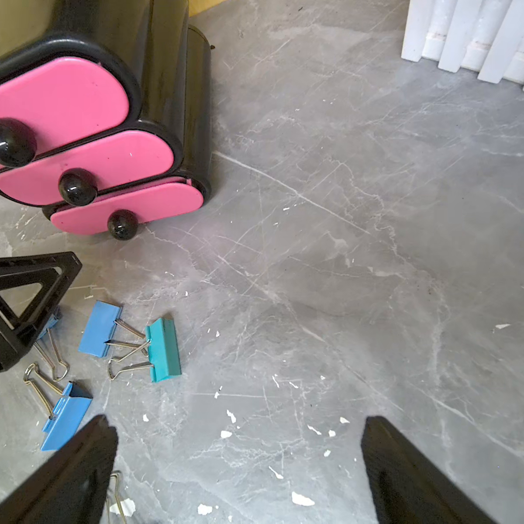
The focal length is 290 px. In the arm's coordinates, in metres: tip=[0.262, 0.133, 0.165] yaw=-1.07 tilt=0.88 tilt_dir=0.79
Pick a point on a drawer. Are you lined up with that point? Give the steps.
Drawer: pixel (65, 99)
Spot straight below the gripper: (300, 404)
Offset right in the image ≈ -0.125 m
Offset up in the image ≈ 0.182 m
Image right, in the arm's axes = (cos(yaw), sin(yaw)) = (cos(-1.07), sin(-1.07)) = (0.480, -0.877)
Image up, in the arm's axes = (-sin(yaw), cos(yaw)) = (0.877, 0.480)
Move = offset right × image right + offset up × image up = -0.125 × (0.480, -0.877) + 0.182 × (0.877, 0.480) = (0.100, 0.197) m
New position = tip + move = (0.262, 0.133) + (0.100, 0.197) = (0.362, 0.330) m
Distance to move = √(0.100² + 0.197²) = 0.221 m
Lined up (within 0.02 m)? 0.221 ≥ 0.02, so no
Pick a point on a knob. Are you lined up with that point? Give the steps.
Knob: pixel (10, 146)
Spot straight below the gripper: (300, 404)
Offset right in the image ≈ -0.166 m
Offset up in the image ≈ 0.156 m
Image right, in the arm's axes = (cos(yaw), sin(yaw)) = (cos(-1.07), sin(-1.07)) = (0.480, -0.877)
Image up, in the arm's axes = (-sin(yaw), cos(yaw)) = (0.877, 0.480)
Move = offset right × image right + offset up × image up = -0.166 × (0.480, -0.877) + 0.156 × (0.877, 0.480) = (0.057, 0.220) m
New position = tip + move = (0.262, 0.133) + (0.057, 0.220) = (0.319, 0.353) m
Distance to move = √(0.057² + 0.220²) = 0.227 m
Lined up (within 0.02 m)? 0.227 ≥ 0.02, so no
